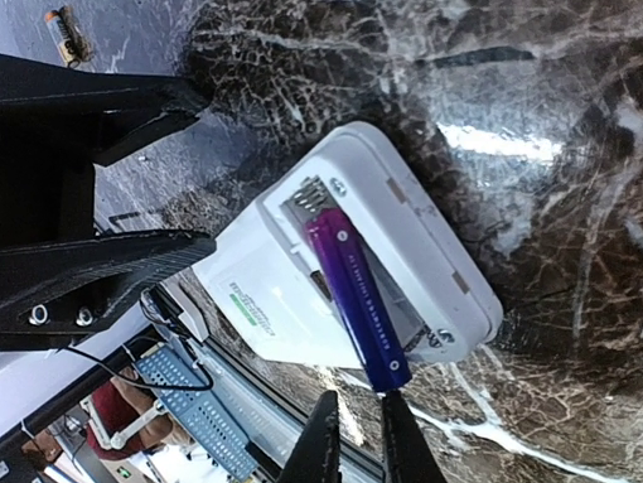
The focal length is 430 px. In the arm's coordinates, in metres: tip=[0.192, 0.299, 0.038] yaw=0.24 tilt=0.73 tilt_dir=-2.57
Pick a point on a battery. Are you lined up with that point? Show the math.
Battery: pixel (63, 40)
Where the gripper would land if it went straight down: (427, 332)
Gap right in the picture ≈ -0.254 m
Gap up in the picture ≈ 0.040 m
Picture right, in the arm's axes = (cos(yaw), sin(yaw)) = (cos(0.24), sin(0.24)) = (0.971, 0.238)
Picture up, in the arm's axes = (-sin(yaw), cos(yaw)) = (-0.238, 0.971)
Move = gap right × picture right + gap up × picture up = -0.254 × (0.971, 0.238) + 0.040 × (-0.238, 0.971) = (-0.256, -0.022) m
Goal = tip + move = (0.192, 0.299) + (-0.256, -0.022) = (-0.064, 0.277) m
Length of the move = √((-0.256)² + (-0.022)²) = 0.257 m
Lined up (within 0.02 m)? 0.257 ≥ 0.02, so no
